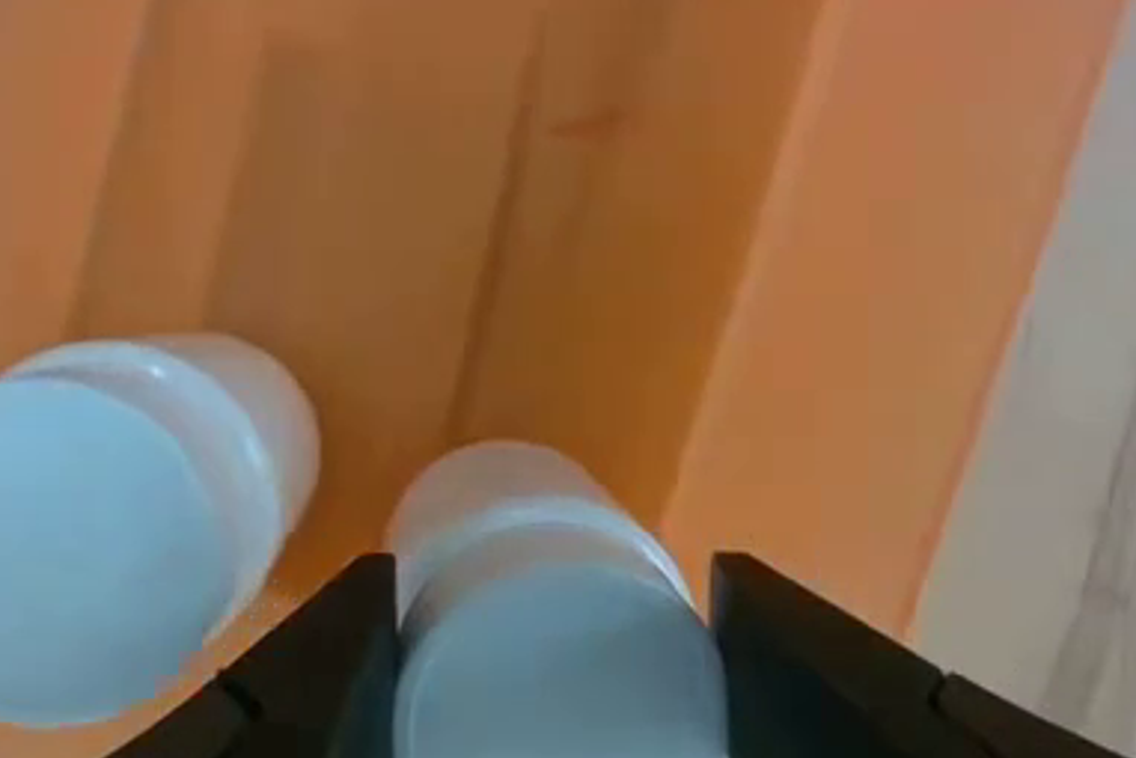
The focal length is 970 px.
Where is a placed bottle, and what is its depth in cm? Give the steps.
Position in the image: (87, 494)
Opposite edges: (21, 366), (169, 681)
Size in pixels = √((169 − 21)² + (681 − 366)²) = 348 px
Actual size ≈ 3.4 cm
Distance from the camera = focal length × actual size ÷ size in pixels = 970 × 3.4 ÷ 348 = 9.5 cm
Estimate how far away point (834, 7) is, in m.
0.161
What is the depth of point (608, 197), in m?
0.163
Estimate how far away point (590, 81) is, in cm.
16.1
